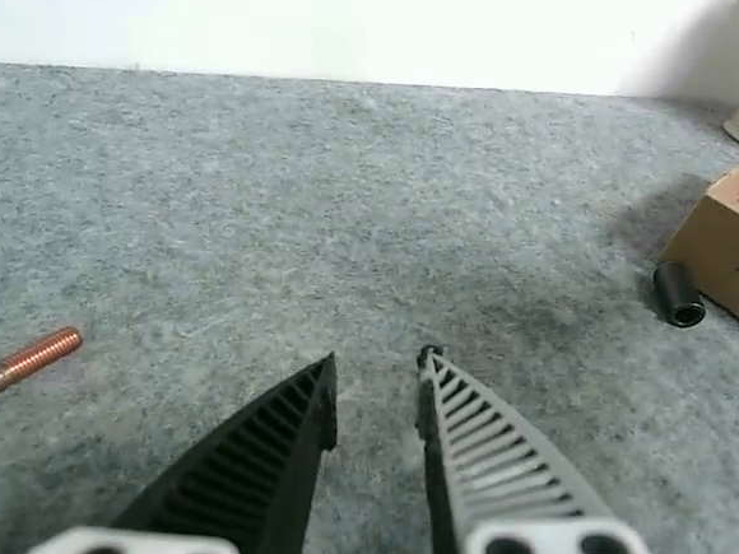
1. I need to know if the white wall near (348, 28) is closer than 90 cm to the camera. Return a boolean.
True
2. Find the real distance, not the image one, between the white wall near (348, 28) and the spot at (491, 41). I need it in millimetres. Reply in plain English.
Straight-line distance, the white wall near (348, 28) to the spot at (491, 41): 117 mm.
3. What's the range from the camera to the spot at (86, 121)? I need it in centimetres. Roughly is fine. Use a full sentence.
Looking through the camera, the spot at (86, 121) is about 33 cm away.
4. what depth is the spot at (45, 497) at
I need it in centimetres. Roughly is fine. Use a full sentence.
The distance from the camera to the spot at (45, 497) is 18 cm.
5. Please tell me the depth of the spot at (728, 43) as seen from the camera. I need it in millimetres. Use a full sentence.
Seen from the camera, the spot at (728, 43) lies at a depth of 521 mm.
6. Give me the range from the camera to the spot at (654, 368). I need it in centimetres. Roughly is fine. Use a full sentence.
From the viewpoint of this photo, the spot at (654, 368) is 27 cm away.
